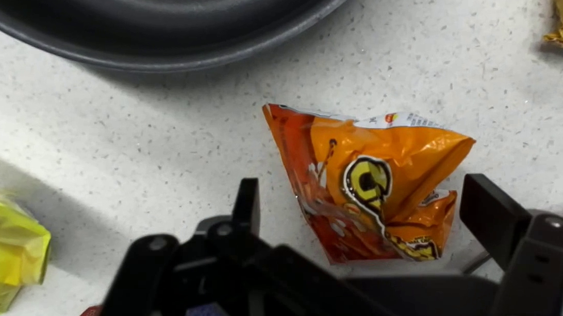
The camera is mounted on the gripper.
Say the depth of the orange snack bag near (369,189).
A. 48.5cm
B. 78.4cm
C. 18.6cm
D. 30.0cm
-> C
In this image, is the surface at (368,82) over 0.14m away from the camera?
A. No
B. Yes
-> B
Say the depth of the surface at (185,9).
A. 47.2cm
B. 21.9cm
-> B
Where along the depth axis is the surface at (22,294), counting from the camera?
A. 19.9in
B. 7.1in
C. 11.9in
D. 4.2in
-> C
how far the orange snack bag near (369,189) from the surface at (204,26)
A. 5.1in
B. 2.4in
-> A
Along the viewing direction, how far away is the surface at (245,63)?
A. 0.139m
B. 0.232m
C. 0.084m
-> B
